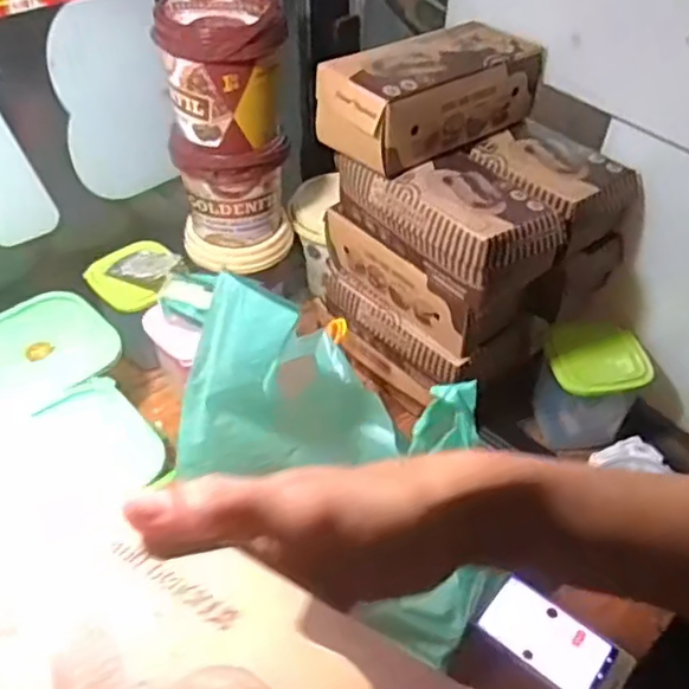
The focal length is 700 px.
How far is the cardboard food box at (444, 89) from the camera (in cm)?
66.1
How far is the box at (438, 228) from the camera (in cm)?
65.6
